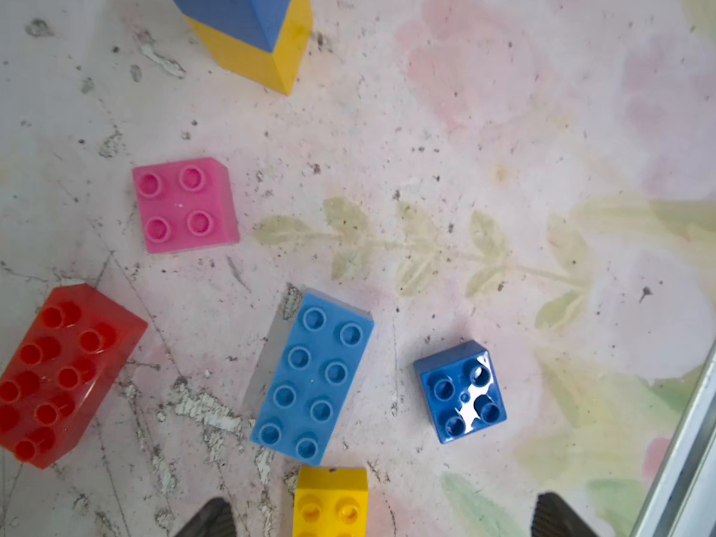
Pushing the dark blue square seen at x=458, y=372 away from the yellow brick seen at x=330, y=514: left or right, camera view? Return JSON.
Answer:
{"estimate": "right"}
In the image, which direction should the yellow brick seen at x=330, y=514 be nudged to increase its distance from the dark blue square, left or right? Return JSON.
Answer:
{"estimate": "left"}
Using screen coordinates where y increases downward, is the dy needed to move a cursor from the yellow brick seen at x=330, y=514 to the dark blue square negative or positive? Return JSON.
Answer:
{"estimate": "negative"}
